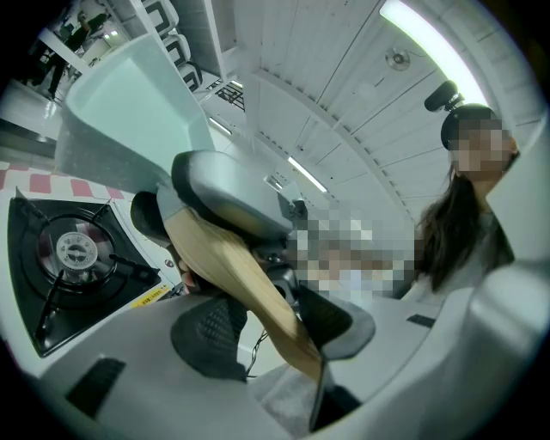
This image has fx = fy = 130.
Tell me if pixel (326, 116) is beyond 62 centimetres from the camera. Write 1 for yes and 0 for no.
1

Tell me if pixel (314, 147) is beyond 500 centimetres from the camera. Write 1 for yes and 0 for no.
0

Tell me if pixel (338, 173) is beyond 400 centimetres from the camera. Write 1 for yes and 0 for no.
0

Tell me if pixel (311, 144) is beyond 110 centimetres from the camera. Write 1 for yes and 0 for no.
1

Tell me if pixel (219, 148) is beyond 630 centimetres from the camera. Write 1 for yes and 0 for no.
0

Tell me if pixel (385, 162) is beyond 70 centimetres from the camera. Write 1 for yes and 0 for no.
1

